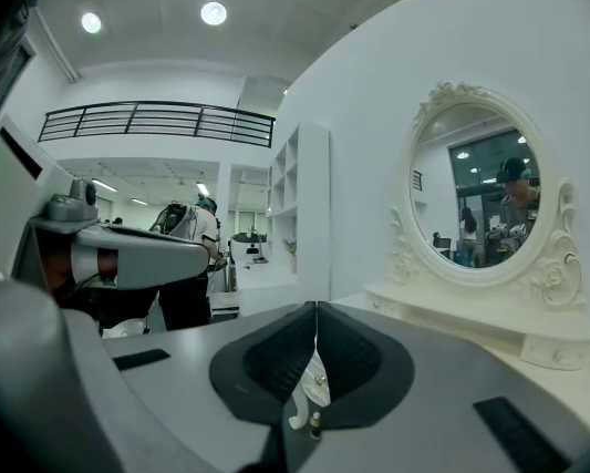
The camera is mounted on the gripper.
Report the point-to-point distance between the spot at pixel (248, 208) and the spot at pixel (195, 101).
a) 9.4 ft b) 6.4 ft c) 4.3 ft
a
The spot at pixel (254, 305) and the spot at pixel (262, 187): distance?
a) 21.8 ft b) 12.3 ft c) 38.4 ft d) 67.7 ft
b
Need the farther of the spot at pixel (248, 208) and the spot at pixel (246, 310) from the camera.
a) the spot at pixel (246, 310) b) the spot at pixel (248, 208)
b
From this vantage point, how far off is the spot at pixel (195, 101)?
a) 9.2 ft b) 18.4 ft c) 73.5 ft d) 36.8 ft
a
